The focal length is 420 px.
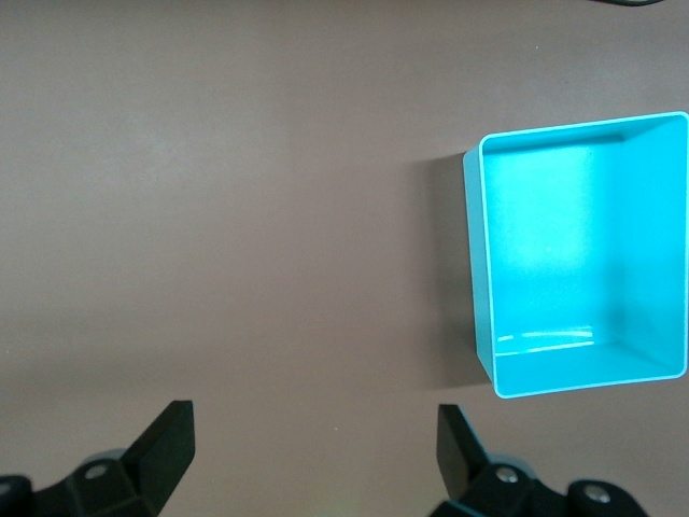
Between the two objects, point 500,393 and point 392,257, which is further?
point 392,257

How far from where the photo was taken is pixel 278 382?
2.088 feet

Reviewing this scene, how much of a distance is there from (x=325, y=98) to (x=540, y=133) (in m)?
0.282

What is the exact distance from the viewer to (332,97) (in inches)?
22.52

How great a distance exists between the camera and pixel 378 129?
57.9cm

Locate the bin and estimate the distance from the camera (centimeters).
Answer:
(479, 260), 55.4 centimeters

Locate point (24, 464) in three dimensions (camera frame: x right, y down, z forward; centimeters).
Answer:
(-51.1, 32.4, 65.4)

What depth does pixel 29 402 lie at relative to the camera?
25.13 inches

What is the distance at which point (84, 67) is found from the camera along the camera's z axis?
1.849ft

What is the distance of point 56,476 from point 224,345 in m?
0.354

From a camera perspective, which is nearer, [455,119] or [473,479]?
[473,479]

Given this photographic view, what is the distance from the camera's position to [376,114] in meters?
0.576

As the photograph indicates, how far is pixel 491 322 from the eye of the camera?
517 mm

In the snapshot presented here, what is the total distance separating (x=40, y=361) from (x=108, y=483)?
26.55 inches

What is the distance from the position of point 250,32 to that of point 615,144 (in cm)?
53.0

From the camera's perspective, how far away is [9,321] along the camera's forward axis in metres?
0.618

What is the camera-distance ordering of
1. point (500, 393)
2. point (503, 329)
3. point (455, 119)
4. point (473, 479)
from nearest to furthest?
point (473, 479)
point (500, 393)
point (455, 119)
point (503, 329)

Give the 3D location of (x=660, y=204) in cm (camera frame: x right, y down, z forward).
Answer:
(40.7, -7.3, 53.5)
